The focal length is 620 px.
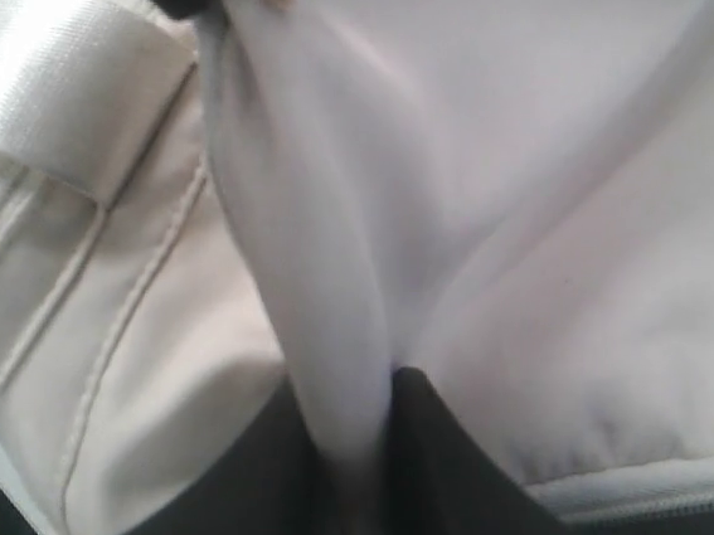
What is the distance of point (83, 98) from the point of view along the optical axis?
14.7cm

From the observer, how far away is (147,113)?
0.15 metres

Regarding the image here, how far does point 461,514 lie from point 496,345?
84 mm

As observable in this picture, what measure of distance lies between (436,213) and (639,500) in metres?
0.08

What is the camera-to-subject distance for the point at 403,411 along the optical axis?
0.10 meters

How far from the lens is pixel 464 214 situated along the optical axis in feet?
0.52

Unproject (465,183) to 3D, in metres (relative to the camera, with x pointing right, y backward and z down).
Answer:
(0.028, -0.161, -0.022)

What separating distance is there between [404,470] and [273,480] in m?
0.03

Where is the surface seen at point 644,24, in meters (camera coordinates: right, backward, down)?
(0.082, -0.177, -0.069)

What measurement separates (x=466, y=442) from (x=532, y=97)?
0.11 meters

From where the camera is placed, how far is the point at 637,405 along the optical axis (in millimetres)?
145

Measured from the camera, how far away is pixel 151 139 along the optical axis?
0.16 m

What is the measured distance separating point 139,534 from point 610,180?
15.2 cm

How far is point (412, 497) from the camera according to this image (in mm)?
90

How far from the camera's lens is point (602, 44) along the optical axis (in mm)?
175

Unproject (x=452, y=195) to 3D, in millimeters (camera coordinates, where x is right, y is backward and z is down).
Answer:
(25, -159, -18)

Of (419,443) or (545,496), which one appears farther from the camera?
(545,496)

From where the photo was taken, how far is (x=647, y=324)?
0.15 meters

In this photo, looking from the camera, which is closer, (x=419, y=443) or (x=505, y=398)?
(x=419, y=443)

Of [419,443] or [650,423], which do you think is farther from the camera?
[650,423]
